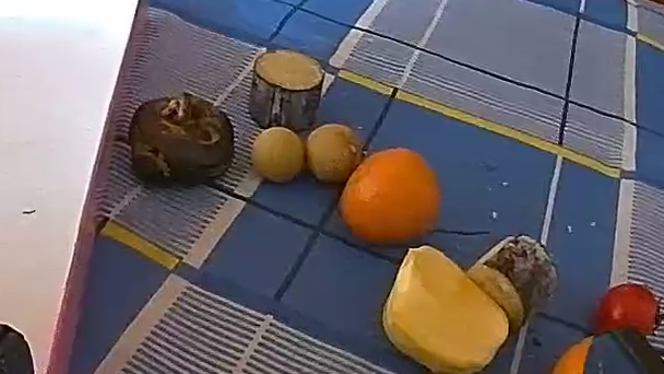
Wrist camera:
Q: Of the red tomato at (x=627, y=304) and the small orange at (x=390, y=201), how many sit further right in the photo than the small orange at (x=390, y=201): none or one?
A: One
Q: To close the gap between the red tomato at (x=627, y=304) and the small orange at (x=390, y=201) by moving only the small orange at (x=390, y=201), which way should the arm slide it in the image, right or left?
A: Right
